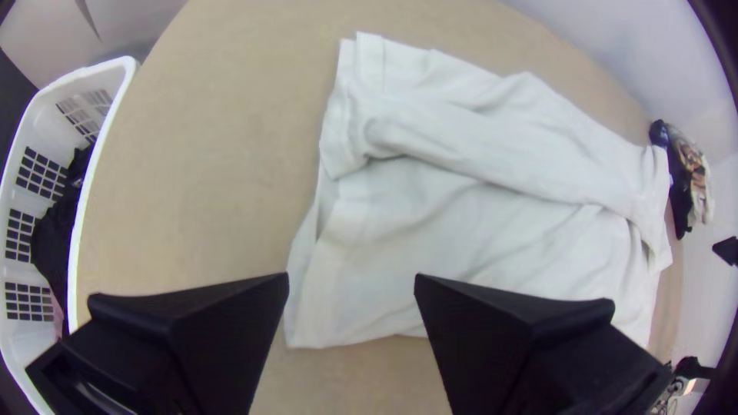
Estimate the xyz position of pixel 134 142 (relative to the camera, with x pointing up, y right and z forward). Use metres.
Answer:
(0.063, -0.195, 0.174)

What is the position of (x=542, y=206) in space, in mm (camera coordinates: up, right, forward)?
(6, 177, 199)

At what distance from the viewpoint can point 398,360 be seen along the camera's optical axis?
16.1cm

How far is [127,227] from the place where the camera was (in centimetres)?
15.9

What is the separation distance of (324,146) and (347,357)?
14.7 cm

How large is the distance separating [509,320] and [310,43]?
256 millimetres

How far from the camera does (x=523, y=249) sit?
189 mm

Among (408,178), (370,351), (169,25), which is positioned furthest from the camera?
(169,25)

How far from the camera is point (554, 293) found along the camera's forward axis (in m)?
0.182

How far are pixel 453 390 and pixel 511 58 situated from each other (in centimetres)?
34.6

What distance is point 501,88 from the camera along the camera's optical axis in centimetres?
19.4

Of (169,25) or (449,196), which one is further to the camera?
(169,25)

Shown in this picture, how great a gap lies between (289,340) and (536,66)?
1.356 feet

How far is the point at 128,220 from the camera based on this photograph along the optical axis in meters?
0.160

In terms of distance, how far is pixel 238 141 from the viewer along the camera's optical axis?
0.183 meters

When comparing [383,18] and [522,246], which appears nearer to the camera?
[522,246]

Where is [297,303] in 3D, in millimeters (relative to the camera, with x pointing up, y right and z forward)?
(-57, -33, 158)

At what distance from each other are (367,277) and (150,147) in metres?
0.207

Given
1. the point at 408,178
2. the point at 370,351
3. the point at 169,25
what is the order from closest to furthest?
1. the point at 370,351
2. the point at 408,178
3. the point at 169,25

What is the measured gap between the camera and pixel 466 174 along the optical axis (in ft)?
0.612

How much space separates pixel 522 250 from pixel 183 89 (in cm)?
33.2

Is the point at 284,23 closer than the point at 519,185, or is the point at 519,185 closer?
the point at 519,185

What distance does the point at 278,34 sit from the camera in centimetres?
21.1
